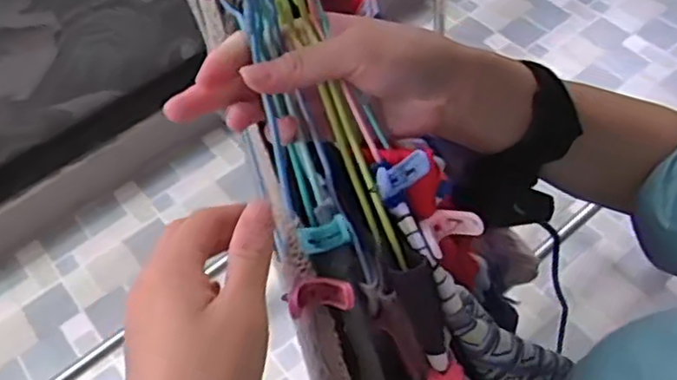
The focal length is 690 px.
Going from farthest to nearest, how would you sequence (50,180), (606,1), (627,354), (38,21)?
(606,1) → (50,180) → (38,21) → (627,354)

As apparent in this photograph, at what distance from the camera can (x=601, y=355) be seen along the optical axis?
14.00 inches

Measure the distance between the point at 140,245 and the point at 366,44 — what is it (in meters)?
1.48

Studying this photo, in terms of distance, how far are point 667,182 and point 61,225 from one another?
1671 mm

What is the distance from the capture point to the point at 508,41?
207.1 centimetres

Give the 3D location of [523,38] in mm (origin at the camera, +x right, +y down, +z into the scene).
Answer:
(551, -450, 2057)

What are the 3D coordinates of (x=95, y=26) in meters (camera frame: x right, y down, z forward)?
(-0.577, -0.388, 1.640)

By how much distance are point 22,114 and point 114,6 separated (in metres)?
0.34

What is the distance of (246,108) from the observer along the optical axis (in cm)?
36.5

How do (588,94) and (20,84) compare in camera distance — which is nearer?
(588,94)

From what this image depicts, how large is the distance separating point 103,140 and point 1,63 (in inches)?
12.83

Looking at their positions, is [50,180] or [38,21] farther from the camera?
[50,180]

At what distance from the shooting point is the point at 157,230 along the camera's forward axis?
1792 mm

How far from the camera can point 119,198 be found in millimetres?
1834

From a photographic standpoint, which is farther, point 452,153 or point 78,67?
point 78,67

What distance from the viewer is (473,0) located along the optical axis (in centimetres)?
214.5

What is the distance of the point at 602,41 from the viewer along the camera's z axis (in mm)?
2029

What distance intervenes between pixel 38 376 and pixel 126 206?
0.47 meters

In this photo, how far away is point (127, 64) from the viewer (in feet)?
5.67

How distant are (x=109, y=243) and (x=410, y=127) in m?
1.51

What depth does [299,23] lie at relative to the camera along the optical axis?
1.235 feet

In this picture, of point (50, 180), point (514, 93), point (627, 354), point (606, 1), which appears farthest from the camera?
point (606, 1)

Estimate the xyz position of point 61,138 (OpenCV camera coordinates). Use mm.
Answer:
(-702, -131, 1752)
